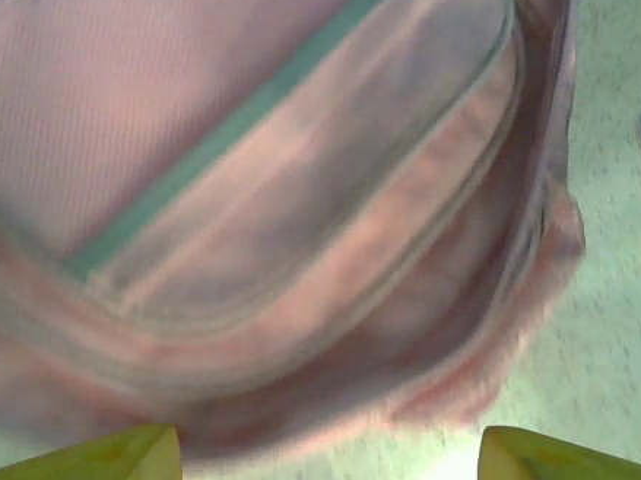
Query: Please tell me the depth of the spot at pixel (57, 280) as seen from the camera. Round it.
Result: approx. 19 cm
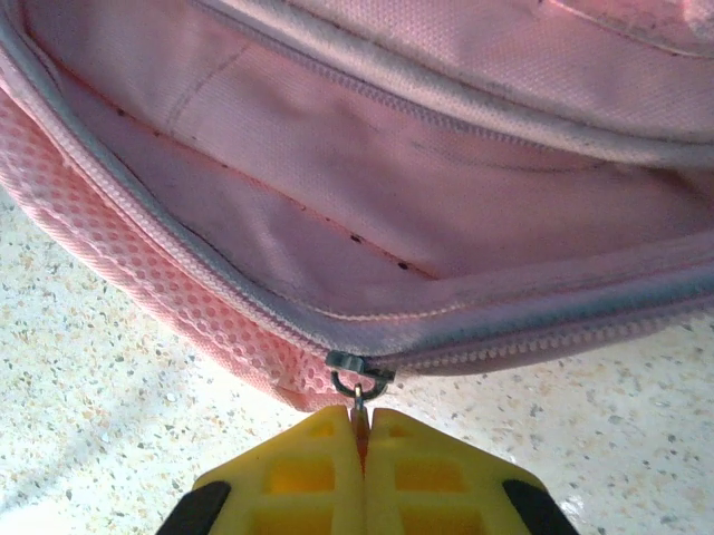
Query: Please tell me the depth of the spot at pixel (543, 217) as seen from the camera. Round it.
Result: approx. 13 cm
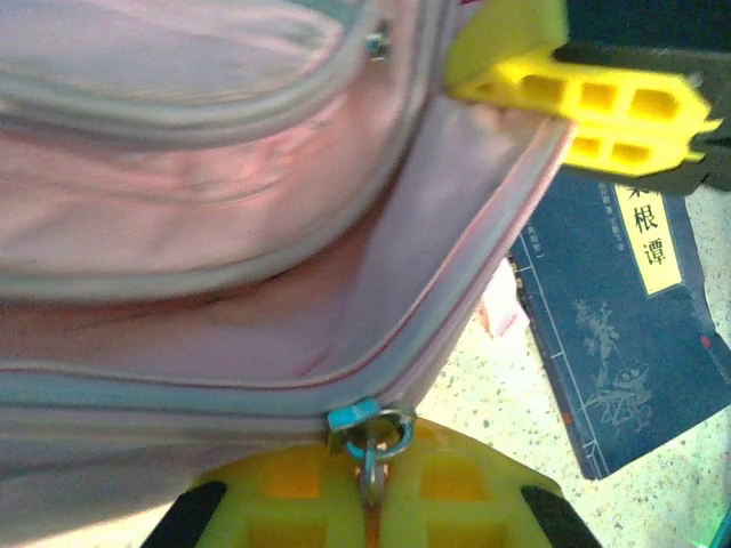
Query: Please tell me the depth of the spot at pixel (713, 412) as seen from the camera. Round it.
Result: approx. 26 cm
